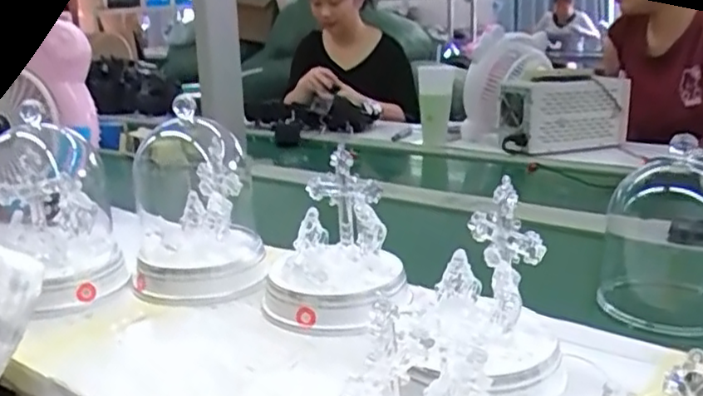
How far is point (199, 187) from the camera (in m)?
0.660
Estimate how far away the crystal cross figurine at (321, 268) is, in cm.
65.6
